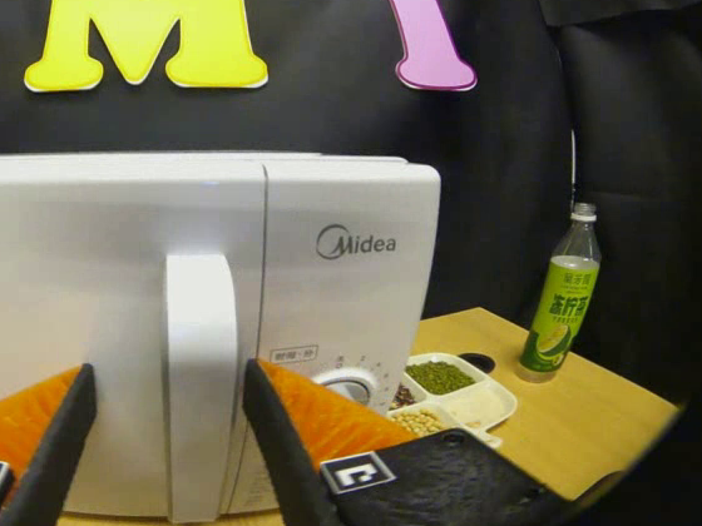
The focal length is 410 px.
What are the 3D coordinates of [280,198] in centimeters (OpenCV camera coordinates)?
(-2.2, -2.3, 12.2)

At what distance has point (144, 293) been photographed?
0.113m

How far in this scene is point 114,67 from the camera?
0.389 metres

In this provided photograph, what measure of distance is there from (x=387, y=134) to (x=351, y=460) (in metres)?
0.561

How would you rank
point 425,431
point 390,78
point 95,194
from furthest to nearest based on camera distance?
1. point 390,78
2. point 425,431
3. point 95,194

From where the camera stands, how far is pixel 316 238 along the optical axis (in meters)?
0.132

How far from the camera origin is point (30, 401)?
8.7cm

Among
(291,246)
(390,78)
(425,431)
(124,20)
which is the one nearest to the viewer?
(291,246)

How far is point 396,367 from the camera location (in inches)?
6.75

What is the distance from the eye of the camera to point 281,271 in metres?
0.130

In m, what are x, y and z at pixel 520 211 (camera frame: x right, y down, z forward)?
(0.343, -0.092, 0.737)

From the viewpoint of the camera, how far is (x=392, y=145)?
585mm

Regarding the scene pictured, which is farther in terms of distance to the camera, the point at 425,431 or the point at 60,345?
the point at 425,431

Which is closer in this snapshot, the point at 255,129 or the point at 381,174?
the point at 381,174

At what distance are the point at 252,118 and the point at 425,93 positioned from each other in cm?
29.4

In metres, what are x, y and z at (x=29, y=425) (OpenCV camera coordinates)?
(-0.079, 0.057, 0.076)

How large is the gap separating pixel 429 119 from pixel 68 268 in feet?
1.996

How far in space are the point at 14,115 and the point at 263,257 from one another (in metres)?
0.484

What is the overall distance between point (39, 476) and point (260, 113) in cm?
51.9

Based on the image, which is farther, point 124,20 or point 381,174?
point 124,20

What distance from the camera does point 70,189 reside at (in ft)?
0.305

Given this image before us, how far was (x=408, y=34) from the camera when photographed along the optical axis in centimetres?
55.7
